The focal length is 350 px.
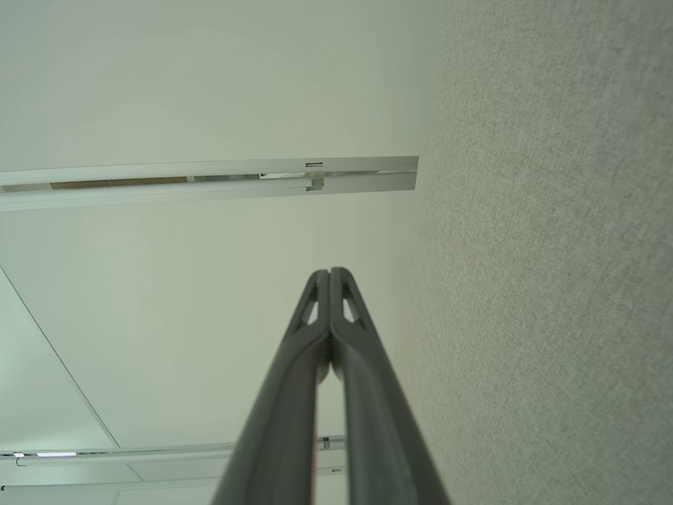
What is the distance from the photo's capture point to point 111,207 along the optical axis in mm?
718

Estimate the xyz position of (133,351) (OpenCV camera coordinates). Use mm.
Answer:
(-571, 280, 940)

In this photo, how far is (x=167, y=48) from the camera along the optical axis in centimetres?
58.2

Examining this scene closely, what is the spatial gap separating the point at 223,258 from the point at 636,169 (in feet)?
2.56

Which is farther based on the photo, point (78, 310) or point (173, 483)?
point (173, 483)

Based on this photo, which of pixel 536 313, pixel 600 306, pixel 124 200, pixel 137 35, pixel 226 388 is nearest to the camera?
pixel 600 306

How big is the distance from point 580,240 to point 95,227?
34.09 inches

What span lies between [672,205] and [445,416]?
266mm

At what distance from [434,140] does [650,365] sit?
0.27 m

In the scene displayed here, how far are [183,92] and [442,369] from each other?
2.068ft

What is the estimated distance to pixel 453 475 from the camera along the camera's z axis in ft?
1.04

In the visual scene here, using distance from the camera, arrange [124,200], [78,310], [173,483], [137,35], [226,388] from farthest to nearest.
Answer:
[173,483]
[226,388]
[78,310]
[124,200]
[137,35]

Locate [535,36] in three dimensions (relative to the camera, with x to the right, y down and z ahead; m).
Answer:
(0.111, -0.120, 0.193)

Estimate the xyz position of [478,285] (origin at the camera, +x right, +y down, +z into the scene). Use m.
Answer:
(0.105, 0.025, 0.262)

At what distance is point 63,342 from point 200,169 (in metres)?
0.67

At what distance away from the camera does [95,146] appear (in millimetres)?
658

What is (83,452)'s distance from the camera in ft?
3.92

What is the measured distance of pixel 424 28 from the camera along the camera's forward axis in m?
0.60

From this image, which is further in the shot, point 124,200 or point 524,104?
point 124,200

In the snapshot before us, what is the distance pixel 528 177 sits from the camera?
0.20m

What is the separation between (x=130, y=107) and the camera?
2.058ft

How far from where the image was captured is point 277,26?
0.58 meters

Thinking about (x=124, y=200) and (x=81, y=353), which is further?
(x=81, y=353)
